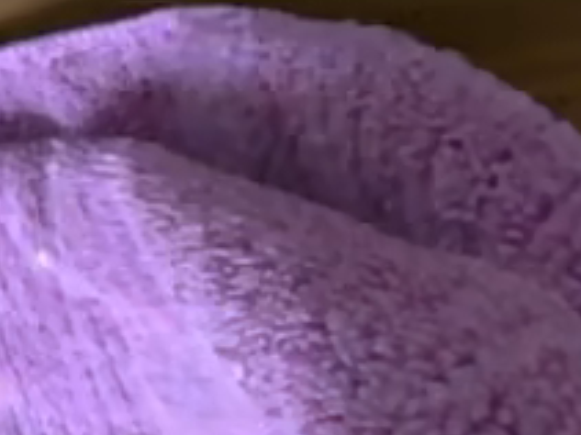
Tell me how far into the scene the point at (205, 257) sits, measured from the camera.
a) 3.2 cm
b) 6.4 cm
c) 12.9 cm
c
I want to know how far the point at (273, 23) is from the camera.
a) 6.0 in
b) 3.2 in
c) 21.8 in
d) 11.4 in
a
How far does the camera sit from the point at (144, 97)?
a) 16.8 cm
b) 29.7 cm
a
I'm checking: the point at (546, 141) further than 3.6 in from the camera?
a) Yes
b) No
a
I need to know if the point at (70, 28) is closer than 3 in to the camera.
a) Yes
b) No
b
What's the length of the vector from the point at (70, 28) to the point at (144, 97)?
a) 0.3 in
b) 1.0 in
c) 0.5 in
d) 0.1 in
b
